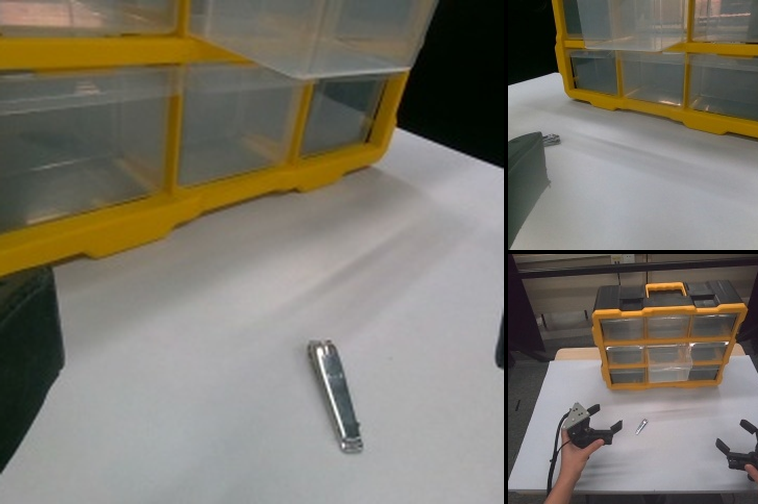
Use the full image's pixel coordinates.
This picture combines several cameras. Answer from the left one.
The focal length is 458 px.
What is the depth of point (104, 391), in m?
0.200
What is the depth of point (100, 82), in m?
0.223
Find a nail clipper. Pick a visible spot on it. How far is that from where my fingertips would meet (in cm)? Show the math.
Where the fingertips would meet: pixel (271, 282), depth ≈ 11.4 cm
Nail clipper: pixel (335, 394), depth ≈ 21.1 cm
Forward = object depth - fingertip depth = 21.1 - 11.4 = 9.7 cm
Right of the fingertips ≈ 3.7 cm
Down from the fingertips ≈ 5.8 cm
Straight-line distance = √(forward² + right² + down²) = √(9.7² + 3.7² + 5.8²) = 11.9 cm
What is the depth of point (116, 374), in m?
0.209
